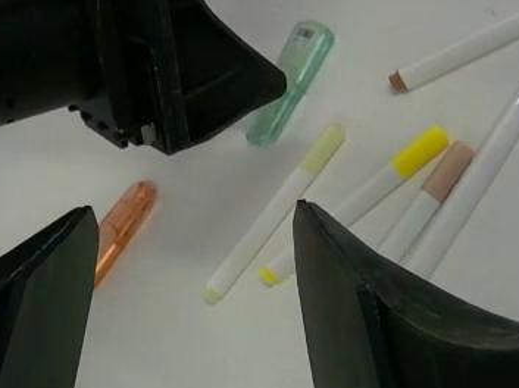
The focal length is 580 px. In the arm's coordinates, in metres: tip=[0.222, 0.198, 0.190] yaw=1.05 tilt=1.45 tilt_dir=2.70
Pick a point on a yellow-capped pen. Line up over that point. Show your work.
Yellow-capped pen: pixel (432, 143)
Spot straight below the gripper: (413, 339)
Error right in the image ≈ 0.032 m
Error up in the image ≈ 0.090 m
Image right, in the arm's axes = (cos(yaw), sin(yaw)) = (cos(1.05), sin(1.05)) = (0.498, 0.867)
Image up, in the arm's axes = (-sin(yaw), cos(yaw)) = (-0.867, 0.498)
Move = error right × image right + error up × image up = 0.032 × (0.498, 0.867) + 0.090 × (-0.867, 0.498) = (-0.062, 0.073) m
Goal = tip + move = (0.222, 0.198) + (-0.062, 0.073) = (0.160, 0.271) m
Length of the move = √((-0.062)² + 0.073²) = 0.096 m
Lined up already (within 0.02 m)? 0.096 ≥ 0.02, so no
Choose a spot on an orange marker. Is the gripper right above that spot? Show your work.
Orange marker: pixel (128, 213)
Spot straight below the gripper: (413, 339)
Error right in the image ≈ -0.168 m
Error up in the image ≈ 0.103 m
Image right, in the arm's axes = (cos(yaw), sin(yaw)) = (cos(1.05), sin(1.05)) = (0.498, 0.867)
Image up, in the arm's axes = (-sin(yaw), cos(yaw)) = (-0.867, 0.498)
Move = error right × image right + error up × image up = -0.168 × (0.498, 0.867) + 0.103 × (-0.867, 0.498) = (-0.173, -0.094) m
Goal = tip + move = (0.222, 0.198) + (-0.173, -0.094) = (0.049, 0.104) m
Length of the move = √((-0.173)² + (-0.094)²) = 0.197 m
Lined up (within 0.02 m)? 0.197 ≥ 0.02, so no
